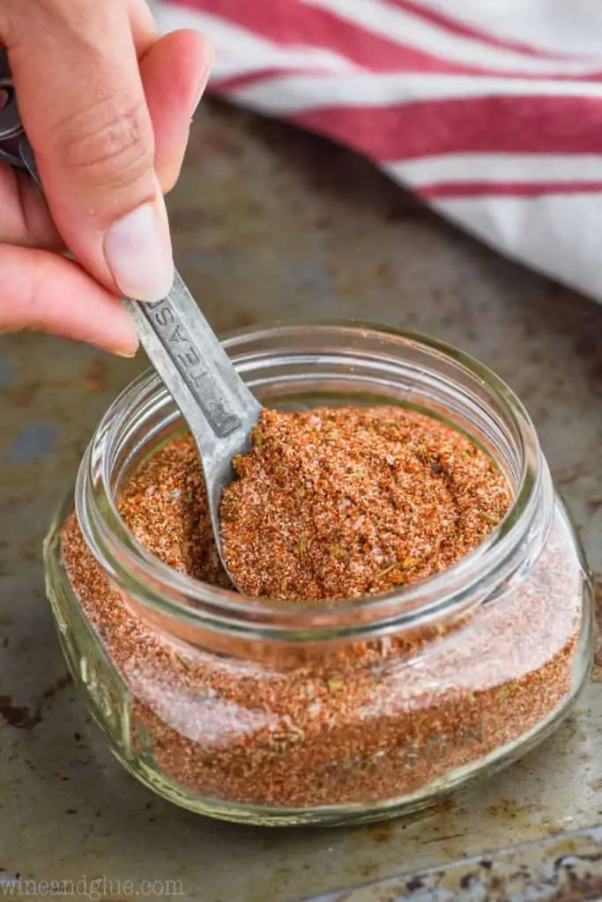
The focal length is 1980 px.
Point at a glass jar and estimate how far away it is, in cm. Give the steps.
Pixel: (325, 662)
Edges: (68, 653), (587, 576)
Span in the image = sqrt((587 - 68)**2 + (653 - 576)**2) = 525 px
Real span ~ 8.7 cm
Depth = focal length * real span / span in the image = 1980 * 8.7 / 525 = 32.8 cm
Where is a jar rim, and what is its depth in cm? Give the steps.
Pixel: (329, 611)
Edges: (86, 539), (538, 485)
Span in the image = sqrt((538 - 86)**2 + (539 - 485)**2) = 455 px
Real span ~ 7.4 cm
Depth = focal length * real span / span in the image = 1980 * 7.4 / 455 = 32.2 cm
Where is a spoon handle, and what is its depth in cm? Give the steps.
Pixel: (189, 362)
Edges: (25, 137), (243, 440)
Span in the image = sqrt((243 - 25)**2 + (440 - 137)**2) = 373 px
Real span ~ 6.6 cm
Depth = focal length * real span / span in the image = 1980 * 6.6 / 373 = 35.0 cm
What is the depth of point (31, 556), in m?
0.395
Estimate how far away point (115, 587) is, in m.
0.334
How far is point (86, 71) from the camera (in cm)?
31.7
